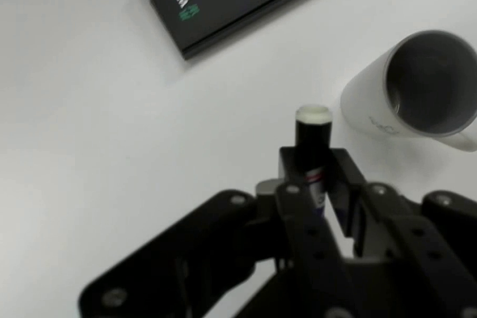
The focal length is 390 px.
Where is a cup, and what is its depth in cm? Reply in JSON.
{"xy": [414, 96], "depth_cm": 39.5}
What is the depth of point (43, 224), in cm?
40.0
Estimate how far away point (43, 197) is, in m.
0.402
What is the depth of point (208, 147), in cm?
41.6
